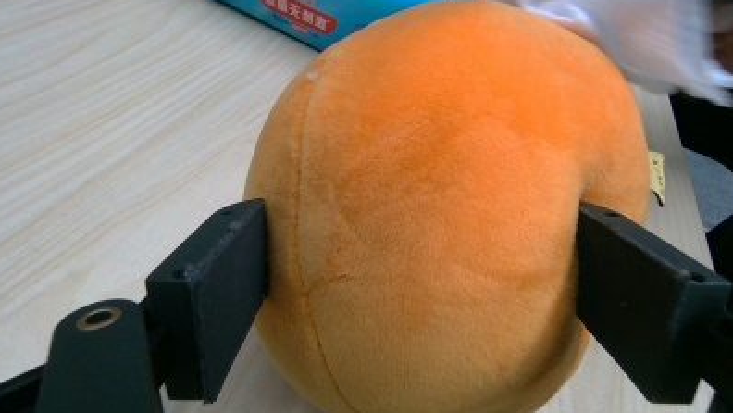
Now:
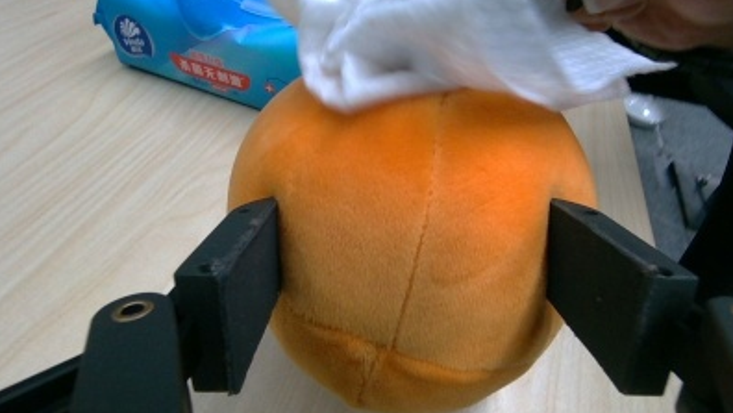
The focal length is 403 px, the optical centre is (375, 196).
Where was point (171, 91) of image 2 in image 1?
[246, 24]
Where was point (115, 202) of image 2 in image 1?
[193, 114]
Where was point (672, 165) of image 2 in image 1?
hidden
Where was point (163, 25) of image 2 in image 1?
out of view
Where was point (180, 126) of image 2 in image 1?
[256, 58]
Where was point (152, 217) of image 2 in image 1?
[230, 134]
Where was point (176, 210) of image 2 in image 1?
[254, 132]
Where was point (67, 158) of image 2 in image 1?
[144, 65]
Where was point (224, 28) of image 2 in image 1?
out of view
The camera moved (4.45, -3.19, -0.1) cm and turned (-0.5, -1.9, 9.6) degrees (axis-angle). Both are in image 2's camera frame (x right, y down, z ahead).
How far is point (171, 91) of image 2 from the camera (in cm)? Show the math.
Same point in image 1: (246, 24)
Lens distortion: small
With the camera's turn undone = (246, 24) rotated by (0.5, 1.9, -9.6) degrees = (233, 44)
Disparity in x = 233 - 171 = 62 px
Pixels from centre = 233 - 375 = -142 px
Depth = (focal length · move right - pixels from centre · move ahead) / disparity = (403 · 4.45 - (-142) · (-0.1)) / 62 = (1793.35 - 14.2) / 62 = 1779.15 / 62 = 28.7 cm
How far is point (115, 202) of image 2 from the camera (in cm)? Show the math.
Same point in image 1: (193, 114)
Lens distortion: small
With the camera's turn undone = (193, 114) rotated by (0.5, 1.9, -9.6) degrees = (197, 142)
Disparity in x = 197 - 115 = 82 px
Pixels from centre = 197 - 375 = -178 px
Depth = (focal length · move right - pixels from centre · move ahead) / disparity = (403 · 4.45 - (-178) · (-0.1)) / 82 = (1793.35 - 17.8) / 82 = 1775.55 / 82 = 21.7 cm
